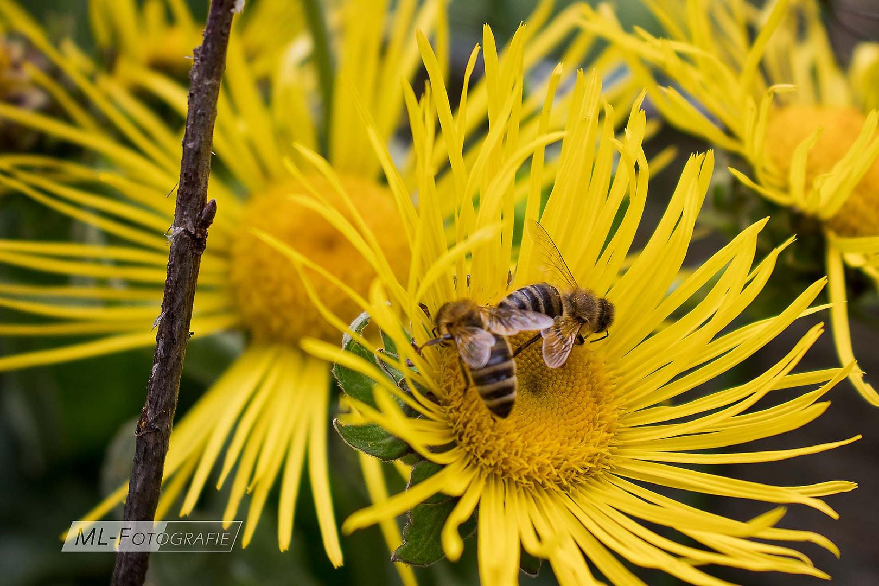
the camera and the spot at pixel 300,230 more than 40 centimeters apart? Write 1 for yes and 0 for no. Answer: 0
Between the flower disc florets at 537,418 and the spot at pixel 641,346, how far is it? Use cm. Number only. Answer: 1.4
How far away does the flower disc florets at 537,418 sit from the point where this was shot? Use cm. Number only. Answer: 13.0
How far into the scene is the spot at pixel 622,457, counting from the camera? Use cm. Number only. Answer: 12.8
